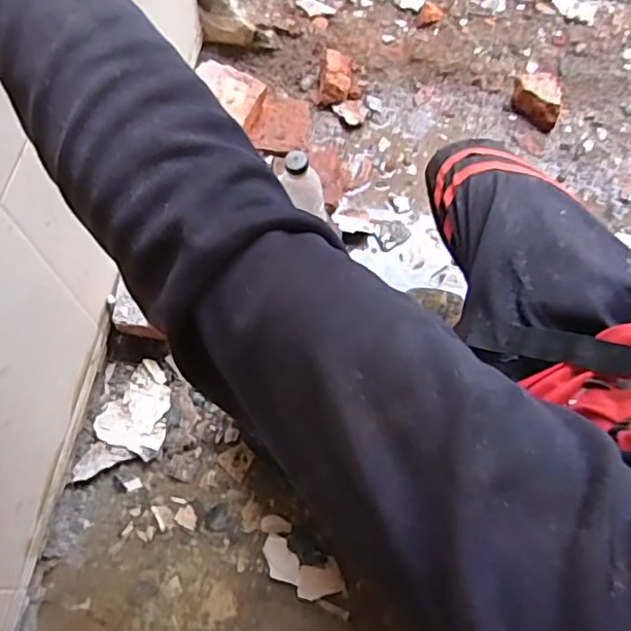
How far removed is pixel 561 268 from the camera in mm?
610

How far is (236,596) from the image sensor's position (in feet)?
2.394

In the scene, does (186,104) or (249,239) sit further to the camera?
(186,104)

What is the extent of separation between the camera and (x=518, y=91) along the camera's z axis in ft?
3.360

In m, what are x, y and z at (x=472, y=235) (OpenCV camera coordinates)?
(0.173, -0.090, 0.679)

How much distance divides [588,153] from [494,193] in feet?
1.420

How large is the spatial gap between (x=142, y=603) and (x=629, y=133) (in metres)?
1.017

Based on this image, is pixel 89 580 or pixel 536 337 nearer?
pixel 536 337

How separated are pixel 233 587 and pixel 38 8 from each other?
690 millimetres

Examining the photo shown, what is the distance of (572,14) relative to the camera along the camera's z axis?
107.7 centimetres

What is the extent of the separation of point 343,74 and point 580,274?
603 millimetres

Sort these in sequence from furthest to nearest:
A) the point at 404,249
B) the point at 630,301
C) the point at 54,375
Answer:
the point at 404,249 → the point at 54,375 → the point at 630,301

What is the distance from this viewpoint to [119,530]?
0.752 metres

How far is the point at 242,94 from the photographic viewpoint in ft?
3.040

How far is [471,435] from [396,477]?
0.025 meters

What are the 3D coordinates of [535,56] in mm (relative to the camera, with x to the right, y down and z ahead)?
(376, -448, 1063)

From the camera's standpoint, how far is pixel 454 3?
109.8 cm

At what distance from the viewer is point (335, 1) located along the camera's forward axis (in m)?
1.095

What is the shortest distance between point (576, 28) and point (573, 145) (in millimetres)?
232

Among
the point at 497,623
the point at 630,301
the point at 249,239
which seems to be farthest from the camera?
the point at 630,301

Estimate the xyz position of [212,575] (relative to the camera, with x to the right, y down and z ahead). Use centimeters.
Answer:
(-13.1, 32.8, 73.9)

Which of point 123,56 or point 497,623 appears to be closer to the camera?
point 497,623

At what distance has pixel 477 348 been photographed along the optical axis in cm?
63.0
